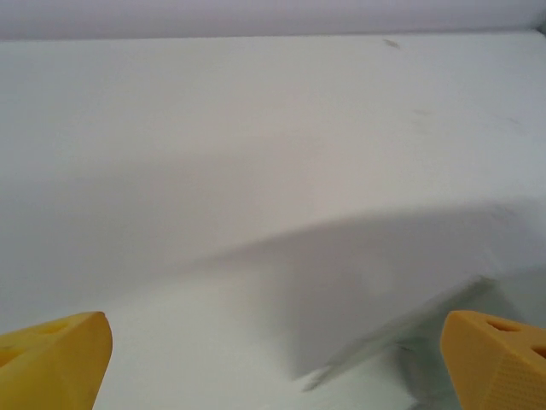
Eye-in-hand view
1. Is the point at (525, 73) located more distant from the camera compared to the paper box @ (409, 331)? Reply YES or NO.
YES.
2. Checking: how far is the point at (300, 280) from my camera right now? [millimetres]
262 mm.
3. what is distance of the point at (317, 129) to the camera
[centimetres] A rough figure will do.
34 cm.
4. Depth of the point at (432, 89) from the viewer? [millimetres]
424 mm.
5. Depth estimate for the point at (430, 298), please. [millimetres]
281 mm.
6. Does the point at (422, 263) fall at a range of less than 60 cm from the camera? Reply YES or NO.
YES.
